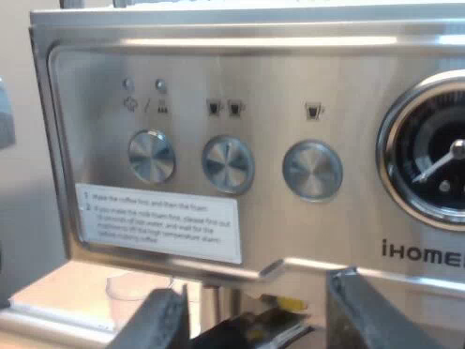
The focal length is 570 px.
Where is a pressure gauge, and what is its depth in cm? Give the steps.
Location: (459, 142)
Edges: (458, 70), (458, 230)
Span in the image = 230 - 70 = 160 px
Real span ~ 4.8 cm
Distance from the camera = focal length * real span / span in the image = 570 * 4.8 / 160 = 17.1 cm
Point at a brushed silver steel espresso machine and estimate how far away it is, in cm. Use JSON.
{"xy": [268, 126], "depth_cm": 18.9}
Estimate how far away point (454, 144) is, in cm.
16.9
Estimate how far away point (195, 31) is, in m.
0.19
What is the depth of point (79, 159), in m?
0.23
